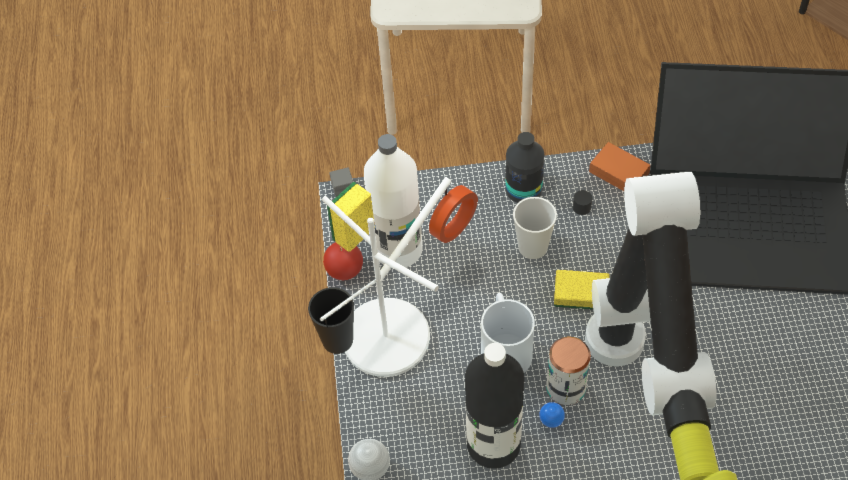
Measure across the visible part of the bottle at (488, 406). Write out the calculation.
Actual size ≈ 8.3 cm
Edges: (466, 406), (522, 406)
Size in pixels = 522 - 466 = 56 px
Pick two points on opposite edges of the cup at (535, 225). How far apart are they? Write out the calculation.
Actual size ≈ 11.0 cm
Edges: (535, 197), (535, 258)
Size in pixels = 258 - 197 = 61 px
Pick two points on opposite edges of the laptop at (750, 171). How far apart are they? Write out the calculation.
Actual size ≈ 39.1 cm
Edges: (746, 288), (755, 66)
Size in pixels = √((755 - 746)² + (288 - 66)²) = 222 px
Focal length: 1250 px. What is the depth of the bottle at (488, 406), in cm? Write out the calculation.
Distance = focal length · actual size / size in pixels = 1250 · 8.3 / 56 = 185.3 cm
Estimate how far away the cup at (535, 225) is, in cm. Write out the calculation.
Distance = focal length · actual size / size in pixels = 1250 · 11.0 / 61 = 225.4 cm
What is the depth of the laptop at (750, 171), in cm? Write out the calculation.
Distance = focal length · actual size / size in pixels = 1250 · 39.1 / 222 = 220.2 cm
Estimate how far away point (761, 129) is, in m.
2.256
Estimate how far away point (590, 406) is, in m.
2.075
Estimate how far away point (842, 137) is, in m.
2.247
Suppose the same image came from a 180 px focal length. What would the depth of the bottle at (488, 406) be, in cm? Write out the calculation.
Distance = focal length · actual size / size in pixels = 180 · 8.3 / 56 = 26.7 cm
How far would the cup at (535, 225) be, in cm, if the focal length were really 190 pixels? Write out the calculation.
Distance = focal length · actual size / size in pixels = 190 · 11.0 / 61 = 34.3 cm
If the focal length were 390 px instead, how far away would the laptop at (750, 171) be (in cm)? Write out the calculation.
Distance = focal length · actual size / size in pixels = 390 · 39.1 / 222 = 68.7 cm
